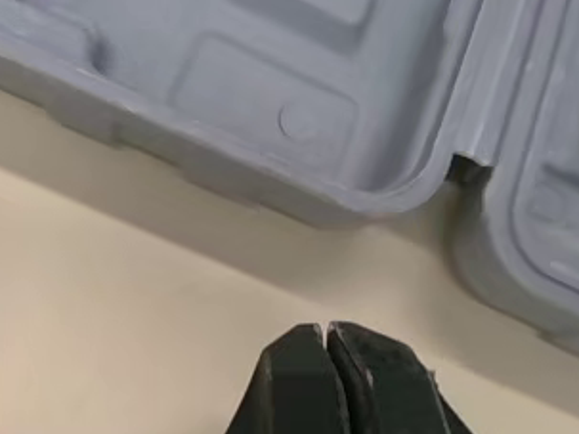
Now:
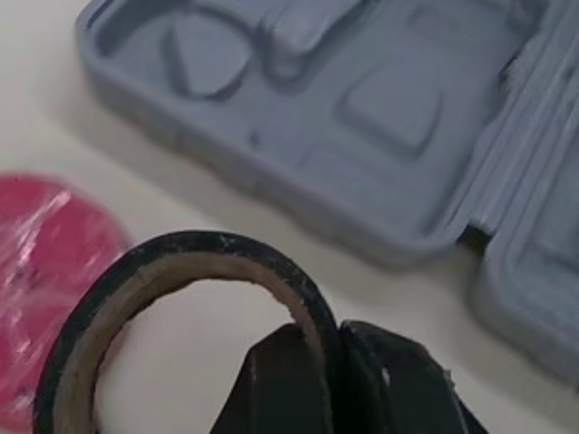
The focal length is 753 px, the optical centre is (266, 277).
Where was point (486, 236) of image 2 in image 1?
[480, 167]
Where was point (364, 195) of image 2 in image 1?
[284, 117]
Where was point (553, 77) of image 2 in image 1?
out of view
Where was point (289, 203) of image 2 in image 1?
[170, 157]
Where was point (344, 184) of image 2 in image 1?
[253, 102]
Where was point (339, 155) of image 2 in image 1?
[239, 55]
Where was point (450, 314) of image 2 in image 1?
[426, 282]
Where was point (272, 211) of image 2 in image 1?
[146, 160]
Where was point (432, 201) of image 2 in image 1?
[387, 112]
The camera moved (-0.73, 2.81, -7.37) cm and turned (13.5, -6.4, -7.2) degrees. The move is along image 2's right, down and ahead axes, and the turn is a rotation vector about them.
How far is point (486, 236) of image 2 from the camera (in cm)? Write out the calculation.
Match in image 1: (480, 167)
Lens distortion: small
Corrected for the turn = (480, 167) rotated by (-13.5, 6.4, 7.2) degrees = (575, 379)
Disparity in y = 379 - 236 = 143 px
Pixels from centre = 379 - 277 = 102 px
Depth = (focal length * move down - pixels from centre * move ahead) / disparity = (753 * 2.81 - 102 * (-7.37)) / 143 = (2115.93 - (-751.74)) / 143 = 2867.67 / 143 = 20.1 cm
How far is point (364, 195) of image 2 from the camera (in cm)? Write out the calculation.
Match in image 1: (284, 117)
Lens distortion: small
Corrected for the turn = (284, 117) rotated by (-13.5, 6.4, 7.2) degrees = (376, 305)
Disparity in y = 305 - 195 = 110 px
Pixels from centre = 305 - 277 = 28 px
Depth = (focal length * move down - pixels from centre * move ahead) / disparity = (753 * 2.81 - 28 * (-7.37)) / 110 = (2115.93 - (-206.36)) / 110 = 2322.29 / 110 = 21.1 cm
